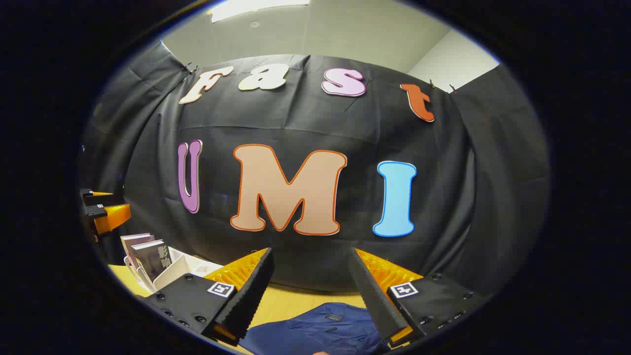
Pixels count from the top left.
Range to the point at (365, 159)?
About 18.5 in from the camera.
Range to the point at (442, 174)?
About 18.9 in from the camera.
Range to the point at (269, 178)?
About 18.1 in from the camera.
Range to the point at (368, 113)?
About 19.1 in from the camera.
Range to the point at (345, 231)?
About 18.3 in from the camera.
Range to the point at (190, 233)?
About 18.1 in from the camera.
